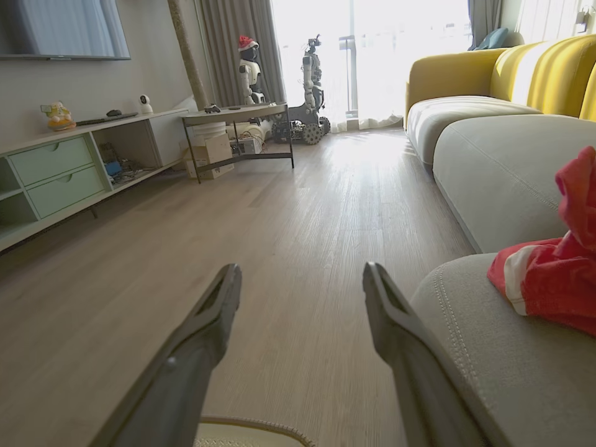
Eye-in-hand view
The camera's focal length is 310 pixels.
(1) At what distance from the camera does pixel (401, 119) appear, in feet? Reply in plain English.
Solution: The camera is separated from pixel (401, 119) by 12.4 ft.
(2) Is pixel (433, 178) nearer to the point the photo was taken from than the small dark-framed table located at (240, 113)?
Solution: Yes.
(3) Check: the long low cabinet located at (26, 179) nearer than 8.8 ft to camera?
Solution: Yes.
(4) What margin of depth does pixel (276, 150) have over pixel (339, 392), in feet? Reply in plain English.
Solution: The depth offset of pixel (276, 150) relative to pixel (339, 392) is 8.4 ft.
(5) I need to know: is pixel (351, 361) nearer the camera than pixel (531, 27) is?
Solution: Yes.
